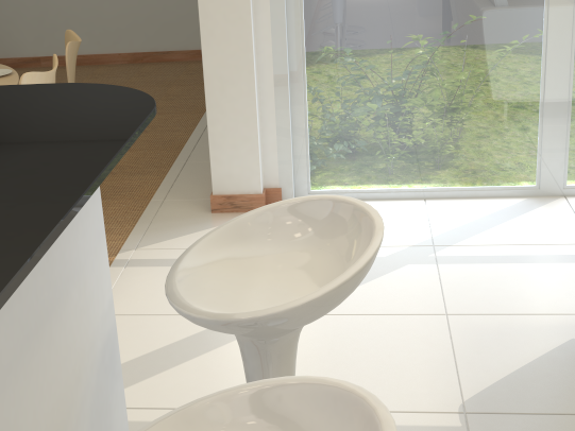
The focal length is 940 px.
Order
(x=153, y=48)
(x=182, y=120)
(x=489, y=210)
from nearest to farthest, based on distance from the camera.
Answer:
(x=489, y=210) → (x=182, y=120) → (x=153, y=48)

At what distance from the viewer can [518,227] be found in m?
4.52

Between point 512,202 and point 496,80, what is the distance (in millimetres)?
624

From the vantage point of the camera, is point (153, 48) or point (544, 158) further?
point (153, 48)

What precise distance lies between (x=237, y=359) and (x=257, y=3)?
77.0 inches

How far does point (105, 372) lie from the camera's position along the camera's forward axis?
196 cm

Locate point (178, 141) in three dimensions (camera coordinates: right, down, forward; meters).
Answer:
(-0.73, -0.49, 6.25)

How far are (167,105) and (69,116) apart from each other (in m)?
5.33

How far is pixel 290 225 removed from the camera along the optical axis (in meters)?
2.06

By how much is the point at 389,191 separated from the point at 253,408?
3.64 meters

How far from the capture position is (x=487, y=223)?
4585 millimetres

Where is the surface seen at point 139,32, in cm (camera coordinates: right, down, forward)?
(-140, -174, 883)

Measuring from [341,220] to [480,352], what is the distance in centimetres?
160

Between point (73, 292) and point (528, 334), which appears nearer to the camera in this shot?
point (73, 292)

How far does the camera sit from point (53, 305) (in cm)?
164

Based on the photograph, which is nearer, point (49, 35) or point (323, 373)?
point (323, 373)

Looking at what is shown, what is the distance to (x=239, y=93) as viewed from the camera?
467cm

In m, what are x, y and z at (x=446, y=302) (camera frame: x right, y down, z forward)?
(0.63, 0.35, 3.80)

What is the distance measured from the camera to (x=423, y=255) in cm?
425

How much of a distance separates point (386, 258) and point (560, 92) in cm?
129

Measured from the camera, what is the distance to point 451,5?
4.61m

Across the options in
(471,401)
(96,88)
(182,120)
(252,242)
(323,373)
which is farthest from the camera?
(182,120)

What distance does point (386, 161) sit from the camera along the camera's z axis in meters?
4.91
